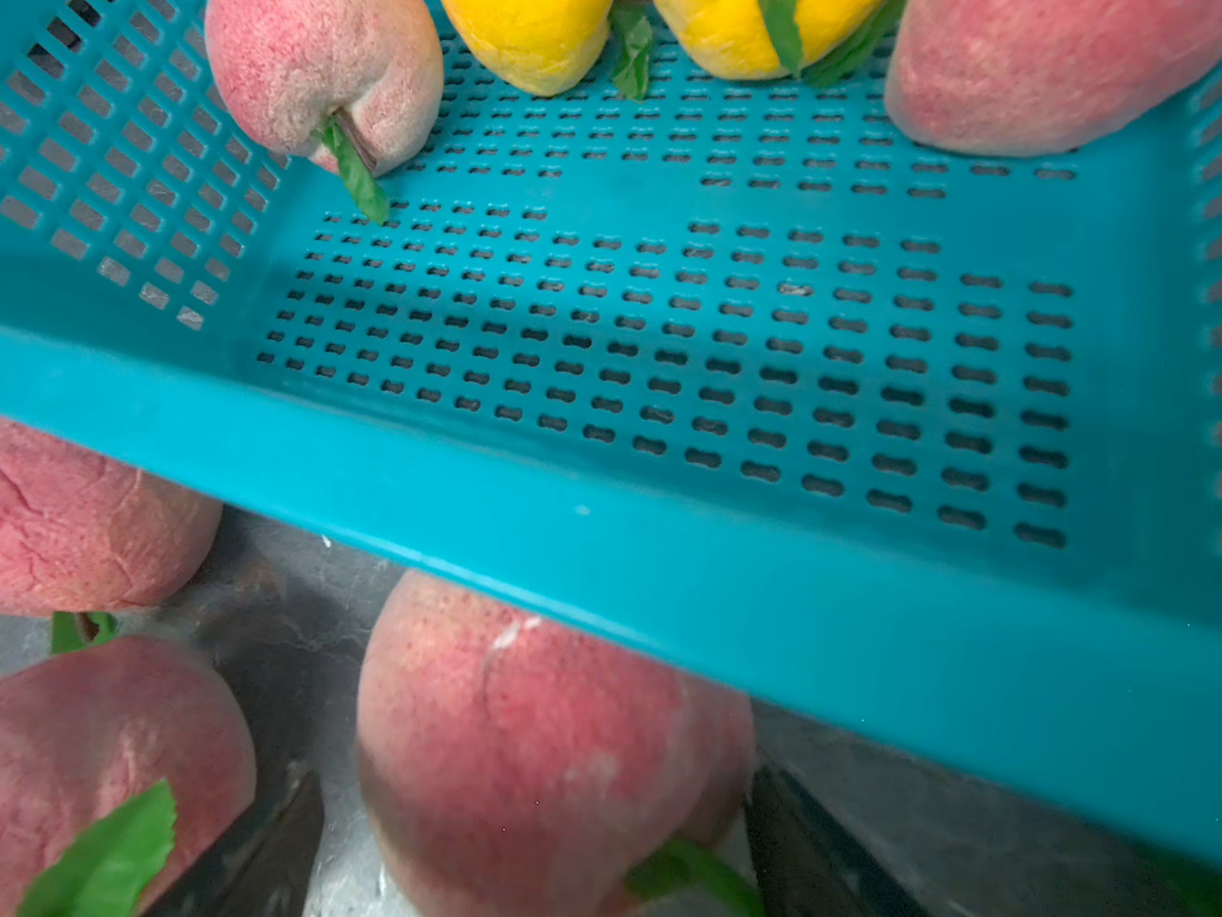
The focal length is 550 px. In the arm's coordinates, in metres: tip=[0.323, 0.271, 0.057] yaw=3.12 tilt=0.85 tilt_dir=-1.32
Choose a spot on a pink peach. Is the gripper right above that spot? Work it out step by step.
Pink peach: pixel (515, 717)
Where the gripper would land: (539, 736)
Offset right in the image ≈ 0.003 m
Offset up in the image ≈ 0.005 m
Image right, in the arm's axes = (cos(yaw), sin(yaw)) = (cos(3.12), sin(3.12)) = (-1.000, 0.022)
Image up, in the arm's axes = (-sin(yaw), cos(yaw)) = (-0.022, -1.000)
Move = offset right · image right + offset up · image up = 0.003 · (-1.000, 0.022) + 0.005 · (-0.022, -1.000) = (-0.003, -0.005) m
Goal = tip + move = (0.323, 0.271) + (-0.003, -0.005) = (0.320, 0.266) m
Length of the move = √((-0.003)² + (-0.005)²) = 0.006 m
Lined up (within 0.02 m)? 0.006 < 0.02, so yes
